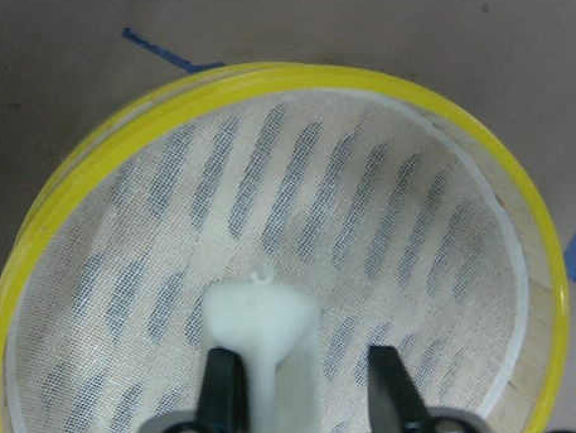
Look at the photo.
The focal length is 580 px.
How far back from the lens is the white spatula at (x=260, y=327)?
about 6.3 inches

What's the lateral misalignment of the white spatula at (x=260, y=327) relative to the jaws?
left 0.5 inches

